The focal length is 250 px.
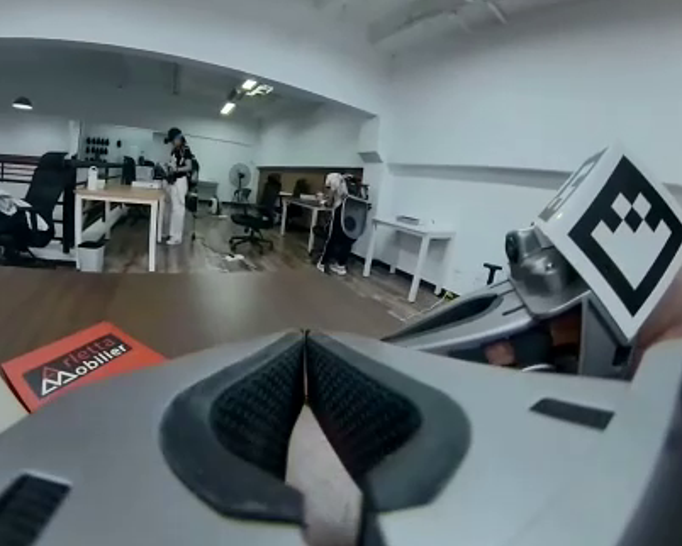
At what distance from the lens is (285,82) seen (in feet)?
7.074

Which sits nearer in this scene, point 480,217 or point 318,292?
point 318,292

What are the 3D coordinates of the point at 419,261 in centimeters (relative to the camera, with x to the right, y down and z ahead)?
(75.8, -9.0, 247.4)

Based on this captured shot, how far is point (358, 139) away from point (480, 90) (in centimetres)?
174.3

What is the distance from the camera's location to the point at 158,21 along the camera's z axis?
3.904 feet

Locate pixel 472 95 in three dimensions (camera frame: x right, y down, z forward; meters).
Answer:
(1.463, -1.753, 2.161)

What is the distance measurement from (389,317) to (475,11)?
3.076m

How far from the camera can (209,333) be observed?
423mm

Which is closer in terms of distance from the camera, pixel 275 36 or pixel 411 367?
pixel 411 367

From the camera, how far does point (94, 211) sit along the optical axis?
215.9 centimetres

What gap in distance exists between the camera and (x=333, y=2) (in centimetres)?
192.1

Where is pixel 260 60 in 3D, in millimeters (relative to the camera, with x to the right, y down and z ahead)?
(-768, -2129, 1905)

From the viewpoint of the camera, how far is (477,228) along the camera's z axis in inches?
97.80

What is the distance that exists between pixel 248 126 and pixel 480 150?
4.385 m

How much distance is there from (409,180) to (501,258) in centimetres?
139.5

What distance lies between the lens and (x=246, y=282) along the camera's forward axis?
0.665 meters

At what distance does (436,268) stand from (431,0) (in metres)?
2.927

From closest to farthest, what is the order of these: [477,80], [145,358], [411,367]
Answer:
[411,367]
[145,358]
[477,80]

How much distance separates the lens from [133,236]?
2.702 m

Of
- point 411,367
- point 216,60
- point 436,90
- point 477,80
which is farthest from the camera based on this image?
point 436,90

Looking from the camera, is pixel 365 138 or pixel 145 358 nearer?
pixel 145 358

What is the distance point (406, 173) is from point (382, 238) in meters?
0.895

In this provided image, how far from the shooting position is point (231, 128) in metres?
4.251
